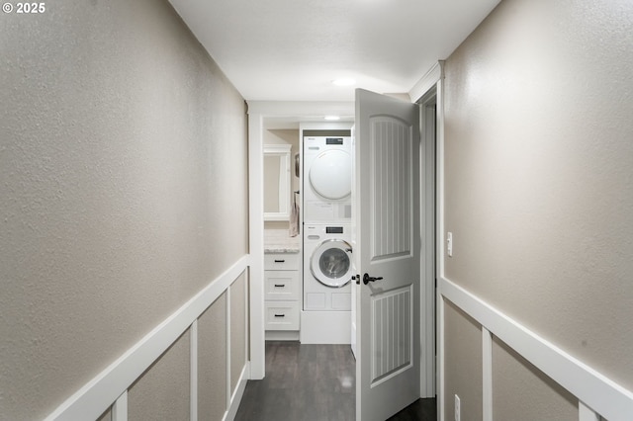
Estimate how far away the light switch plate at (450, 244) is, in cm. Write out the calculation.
Endpoints: (449, 231), (449, 256)
Real span ≈ 13.9 cm
Span in the image = 256 − 231 = 25 px
Focal length ≈ 410 px
Distance = focal length × real span / span in the image = 410 × 13.9 / 25 = 228.0 cm
